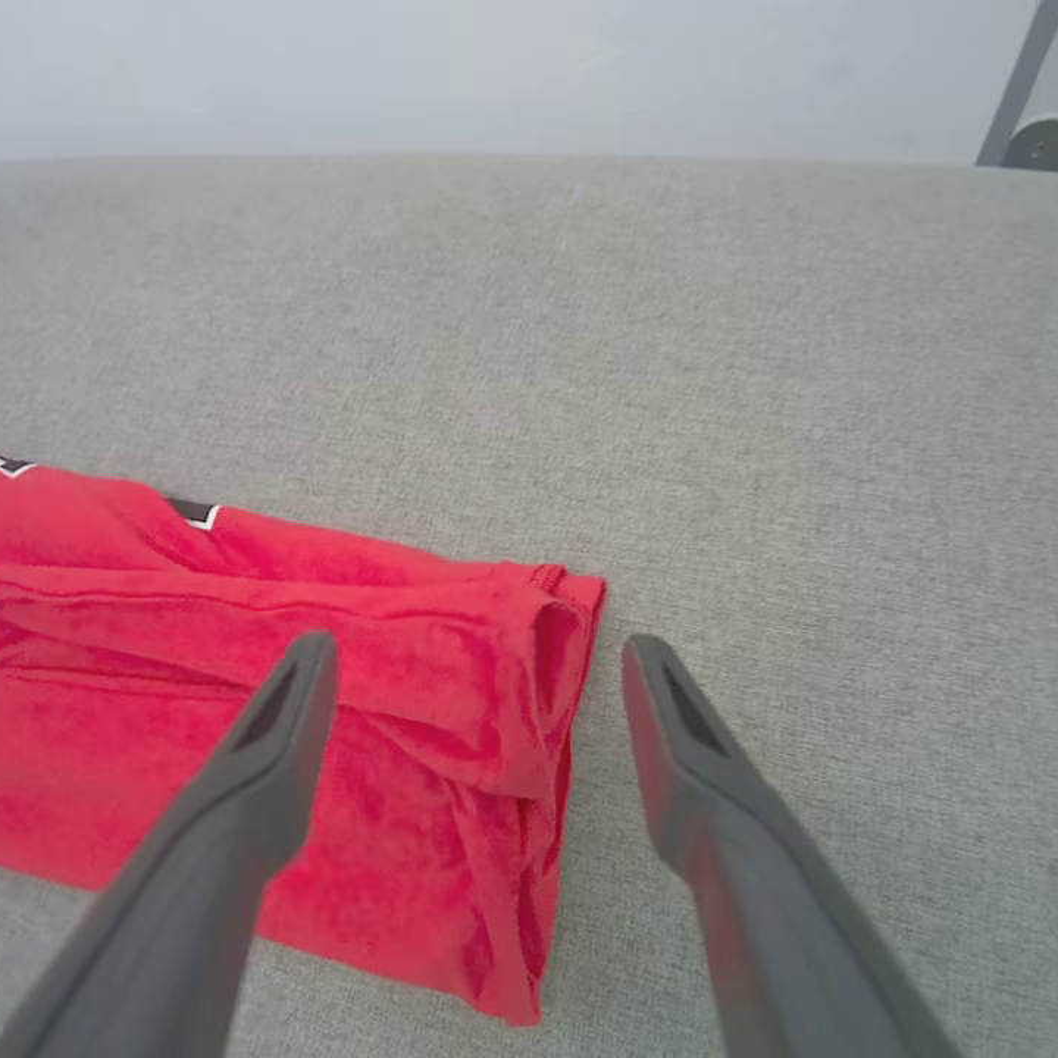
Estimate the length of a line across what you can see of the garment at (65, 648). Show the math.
Real size ≈ 13.0 cm
Opposite edges: (12, 869), (107, 477)
Size in the image = √((107 − 12)² + (869 − 477)²) = 403 px
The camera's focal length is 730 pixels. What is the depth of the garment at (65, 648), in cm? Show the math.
Distance = focal length × real size / size in the image = 730 × 13.0 / 403 = 23.5 cm
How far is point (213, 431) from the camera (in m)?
0.29
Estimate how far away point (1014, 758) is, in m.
0.19
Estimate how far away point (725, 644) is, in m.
0.22
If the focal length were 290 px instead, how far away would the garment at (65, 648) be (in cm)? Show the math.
Distance = focal length × real size / size in the image = 290 × 13.0 / 403 = 9.4 cm
